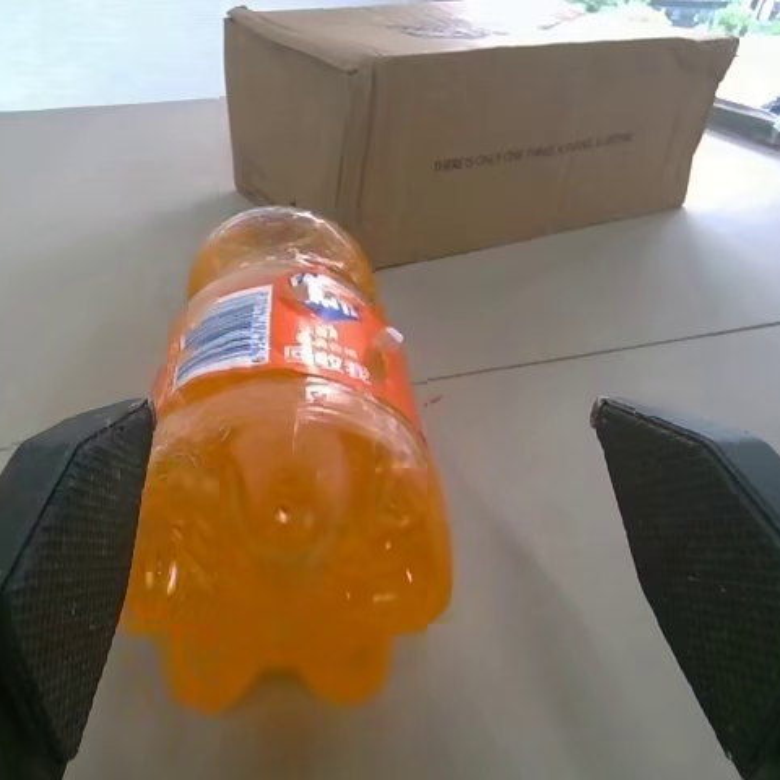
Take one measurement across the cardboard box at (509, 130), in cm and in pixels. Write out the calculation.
True size ≈ 24.2 cm
Opposite edges: (233, 139), (704, 125)
Apparent size = sqrt((704 - 233)^2 + (139 - 125)^2) = 471 px
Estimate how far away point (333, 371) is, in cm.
12.9
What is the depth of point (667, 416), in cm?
8.6
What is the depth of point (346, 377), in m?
0.13
